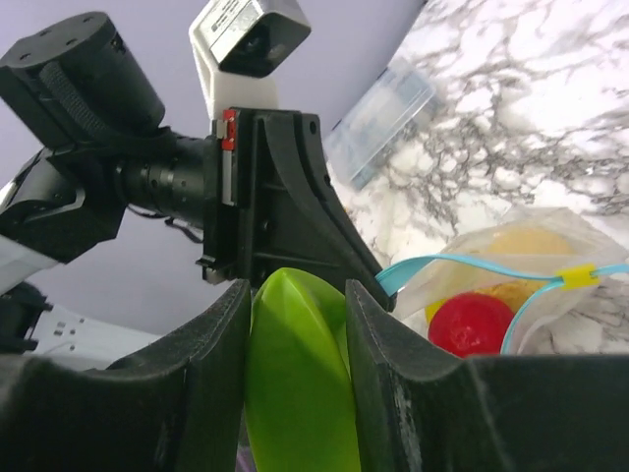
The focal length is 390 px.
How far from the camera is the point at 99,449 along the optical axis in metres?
0.04

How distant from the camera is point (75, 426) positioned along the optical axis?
41mm

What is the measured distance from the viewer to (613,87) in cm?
38.7

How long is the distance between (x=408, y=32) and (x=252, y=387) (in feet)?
2.54

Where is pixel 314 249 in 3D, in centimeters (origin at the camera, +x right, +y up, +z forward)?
(-0.1, -0.6, 21.3)

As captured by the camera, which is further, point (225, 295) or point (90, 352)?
point (90, 352)

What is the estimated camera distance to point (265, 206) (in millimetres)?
214

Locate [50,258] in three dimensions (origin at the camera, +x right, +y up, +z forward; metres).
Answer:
(-0.199, -0.015, 0.285)

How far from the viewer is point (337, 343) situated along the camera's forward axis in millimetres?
127

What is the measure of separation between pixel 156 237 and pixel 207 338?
0.72 metres

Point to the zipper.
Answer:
(491, 265)

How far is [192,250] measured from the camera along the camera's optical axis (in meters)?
0.79

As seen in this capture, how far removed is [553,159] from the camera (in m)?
0.41

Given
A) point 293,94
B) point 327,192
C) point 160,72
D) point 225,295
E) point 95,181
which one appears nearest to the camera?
point 225,295

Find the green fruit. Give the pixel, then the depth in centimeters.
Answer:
[300,379], 12.3 centimeters

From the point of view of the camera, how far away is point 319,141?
0.23 meters

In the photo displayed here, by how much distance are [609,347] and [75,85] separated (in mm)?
410

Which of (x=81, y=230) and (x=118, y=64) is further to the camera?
(x=81, y=230)
